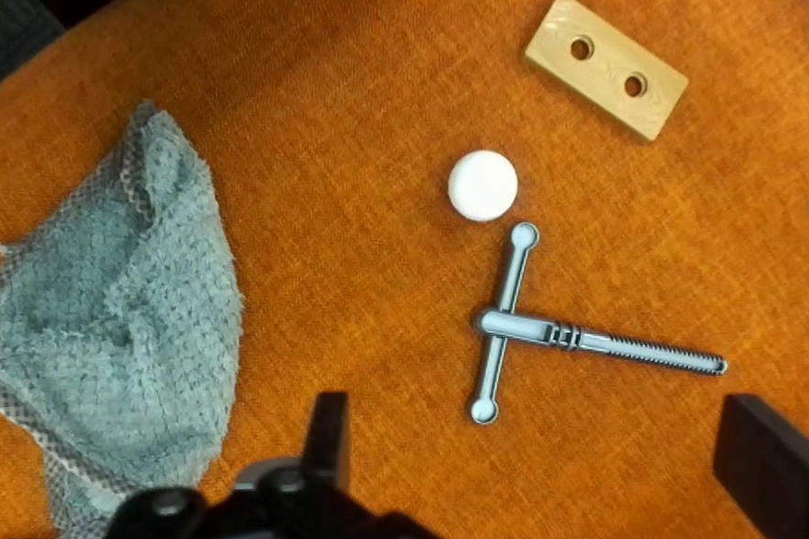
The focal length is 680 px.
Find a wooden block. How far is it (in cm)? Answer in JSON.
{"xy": [581, 49], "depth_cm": 38.3}
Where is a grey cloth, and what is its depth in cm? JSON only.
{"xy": [110, 315], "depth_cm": 34.7}
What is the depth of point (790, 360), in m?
0.415
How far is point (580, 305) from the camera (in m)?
0.398
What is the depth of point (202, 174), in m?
0.345
